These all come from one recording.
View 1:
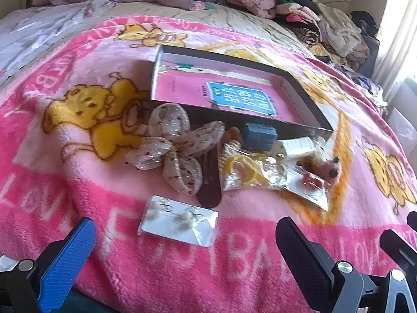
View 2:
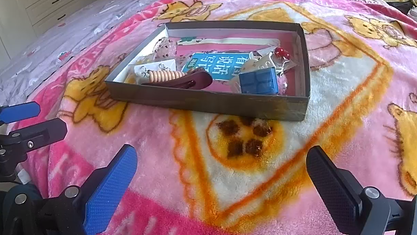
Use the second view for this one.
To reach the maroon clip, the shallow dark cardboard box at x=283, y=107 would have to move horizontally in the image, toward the left.
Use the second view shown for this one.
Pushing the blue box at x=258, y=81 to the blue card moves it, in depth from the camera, farther
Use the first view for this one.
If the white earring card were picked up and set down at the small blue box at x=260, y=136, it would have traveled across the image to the right.
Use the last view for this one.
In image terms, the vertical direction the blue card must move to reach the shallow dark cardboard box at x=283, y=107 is down.
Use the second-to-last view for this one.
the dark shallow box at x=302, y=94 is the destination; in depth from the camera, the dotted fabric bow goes farther
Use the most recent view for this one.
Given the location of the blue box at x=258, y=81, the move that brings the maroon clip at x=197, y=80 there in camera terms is 8 cm to the right, 0 cm down and 6 cm back.
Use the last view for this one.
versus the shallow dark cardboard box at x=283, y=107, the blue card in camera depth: farther
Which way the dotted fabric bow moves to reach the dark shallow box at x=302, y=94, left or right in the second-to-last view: right.
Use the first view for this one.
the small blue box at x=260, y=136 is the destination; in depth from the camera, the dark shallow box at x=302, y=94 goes closer
